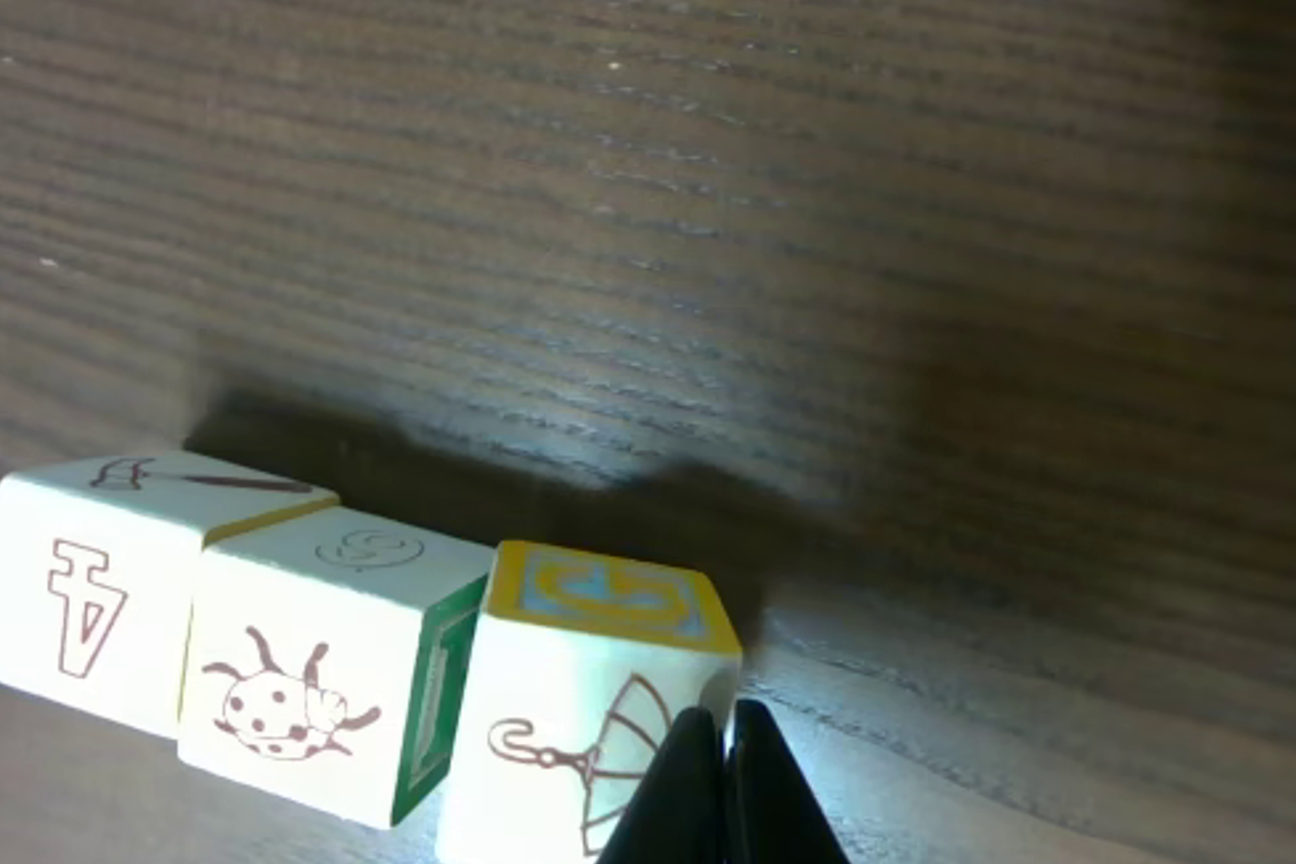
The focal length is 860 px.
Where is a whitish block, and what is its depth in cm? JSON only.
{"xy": [335, 613], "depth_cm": 10.2}
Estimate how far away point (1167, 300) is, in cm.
10.9
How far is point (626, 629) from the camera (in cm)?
9.9
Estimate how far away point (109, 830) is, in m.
0.150
